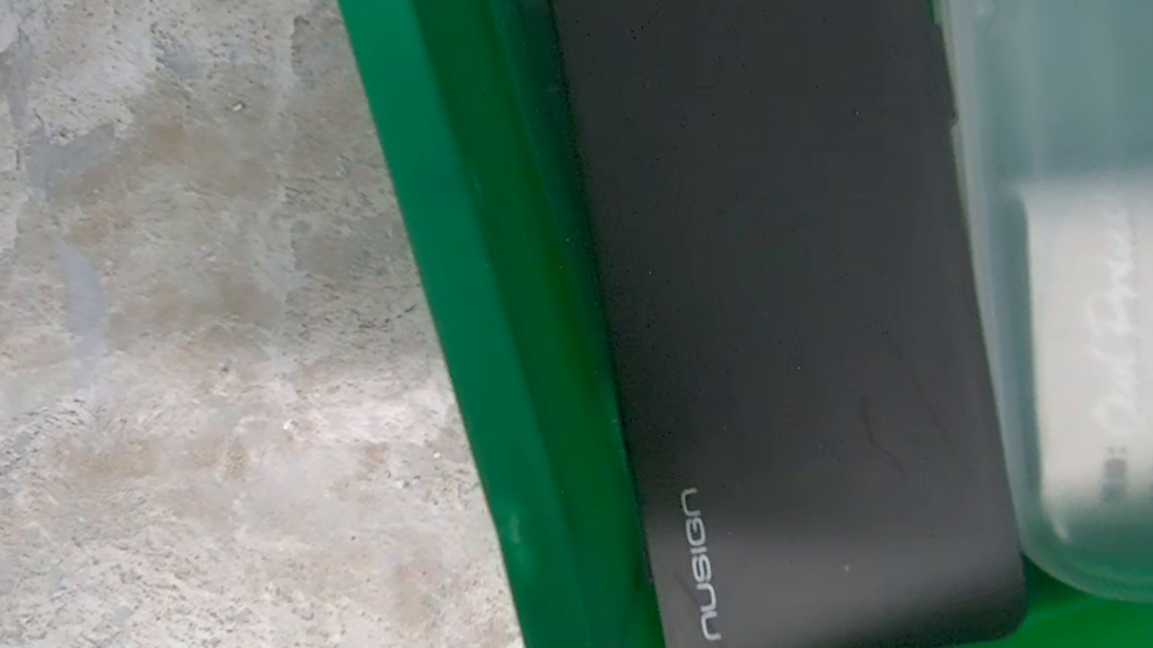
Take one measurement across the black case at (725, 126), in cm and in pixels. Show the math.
Physical span ≈ 6.9 cm
Edge pixels: (579, 152), (947, 88)
Span in pixels = sqrt((947 - 579)^2 + (152 - 88)^2) = 374 px
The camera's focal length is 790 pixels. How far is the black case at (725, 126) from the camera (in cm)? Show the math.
Depth = focal length * physical span / span in pixels = 790 * 6.9 / 374 = 14.6 cm
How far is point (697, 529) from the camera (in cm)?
14.8
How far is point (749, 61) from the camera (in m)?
0.148
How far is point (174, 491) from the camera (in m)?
0.188
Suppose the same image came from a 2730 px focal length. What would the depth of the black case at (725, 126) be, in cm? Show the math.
Depth = focal length * physical span / span in pixels = 2730 * 6.9 / 374 = 50.4 cm
